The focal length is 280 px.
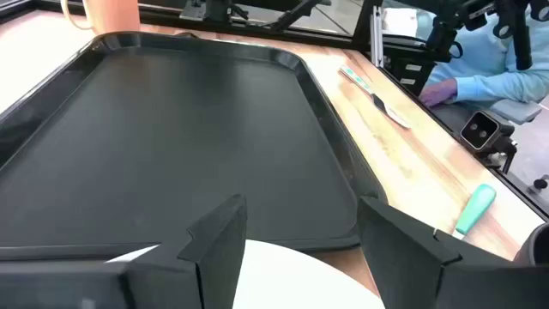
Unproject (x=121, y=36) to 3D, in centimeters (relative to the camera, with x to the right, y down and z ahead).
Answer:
(-27.7, -21.5, 49.0)

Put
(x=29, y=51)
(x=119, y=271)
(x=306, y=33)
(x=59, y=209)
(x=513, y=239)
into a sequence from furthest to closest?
(x=306, y=33), (x=29, y=51), (x=513, y=239), (x=59, y=209), (x=119, y=271)

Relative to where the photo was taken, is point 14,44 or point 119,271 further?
point 14,44

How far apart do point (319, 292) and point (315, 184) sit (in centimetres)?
14.7

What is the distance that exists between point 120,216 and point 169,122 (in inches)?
5.70

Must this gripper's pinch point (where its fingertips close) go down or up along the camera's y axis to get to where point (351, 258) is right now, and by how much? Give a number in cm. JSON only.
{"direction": "down", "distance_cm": 6.8}

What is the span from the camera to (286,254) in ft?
0.609

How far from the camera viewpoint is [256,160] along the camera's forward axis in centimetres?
32.3

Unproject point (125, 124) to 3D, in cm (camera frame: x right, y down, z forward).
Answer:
(-18.1, -4.0, 33.1)

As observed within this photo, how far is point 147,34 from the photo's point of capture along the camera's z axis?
49.6 cm

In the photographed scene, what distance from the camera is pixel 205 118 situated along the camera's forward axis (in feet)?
1.202

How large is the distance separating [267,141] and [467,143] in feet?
0.970

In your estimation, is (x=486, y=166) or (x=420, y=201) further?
(x=486, y=166)

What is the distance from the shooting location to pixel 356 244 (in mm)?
223

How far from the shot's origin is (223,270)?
0.076m

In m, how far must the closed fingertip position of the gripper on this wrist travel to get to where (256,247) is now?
0.091

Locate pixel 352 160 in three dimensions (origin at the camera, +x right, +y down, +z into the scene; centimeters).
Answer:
(8.9, 0.4, 33.0)

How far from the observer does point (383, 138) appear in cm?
40.8

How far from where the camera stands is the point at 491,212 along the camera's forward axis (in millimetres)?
319

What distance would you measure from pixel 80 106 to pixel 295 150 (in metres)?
0.275

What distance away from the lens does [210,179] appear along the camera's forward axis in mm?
290

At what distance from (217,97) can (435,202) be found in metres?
0.320

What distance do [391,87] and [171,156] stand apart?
44.6 cm

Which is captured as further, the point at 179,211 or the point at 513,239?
the point at 513,239

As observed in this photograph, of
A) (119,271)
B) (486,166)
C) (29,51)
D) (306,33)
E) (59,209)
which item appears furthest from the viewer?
(306,33)

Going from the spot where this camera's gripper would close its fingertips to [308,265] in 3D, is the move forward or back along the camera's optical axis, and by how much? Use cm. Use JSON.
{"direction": "forward", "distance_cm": 7.8}

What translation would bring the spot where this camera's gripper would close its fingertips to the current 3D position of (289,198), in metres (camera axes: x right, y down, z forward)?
(0.003, 0.024, 0.179)
